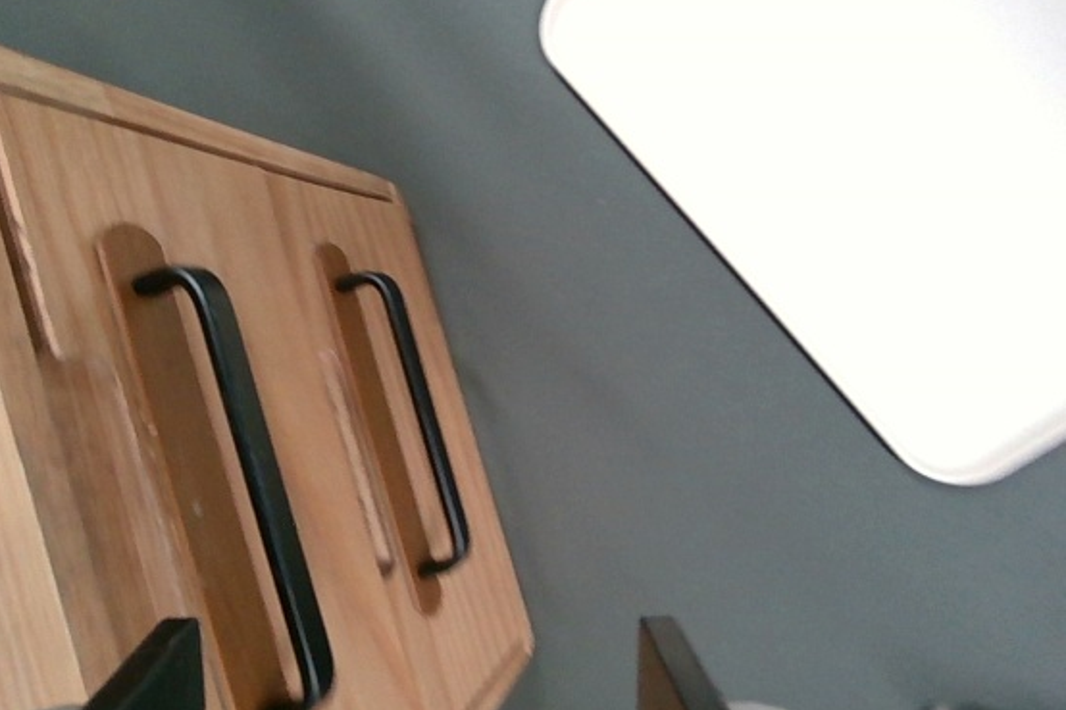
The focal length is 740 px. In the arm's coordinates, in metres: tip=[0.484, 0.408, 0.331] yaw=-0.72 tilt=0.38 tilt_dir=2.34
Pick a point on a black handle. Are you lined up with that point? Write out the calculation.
Black handle: pixel (243, 405)
Spot straight below the gripper: (648, 405)
Error right in the picture ~ -0.104 m
Error up in the picture ~ 0.034 m
Picture right, in the arm's axes = (cos(yaw), sin(yaw)) = (cos(-0.72), sin(-0.72)) = (0.752, -0.659)
Picture up, in the arm's axes = (-sin(yaw), cos(yaw)) = (0.659, 0.752)
Move = error right * picture right + error up * picture up = -0.104 * (0.752, -0.659) + 0.034 * (0.659, 0.752) = (-0.056, 0.094) m
New position = tip + move = (0.484, 0.408) + (-0.056, 0.094) = (0.428, 0.502) m
Length of the move = sqrt((-0.056)**2 + 0.094**2) = 0.109 m
Lined up (within 0.02 m)? 0.109 >= 0.02, so no
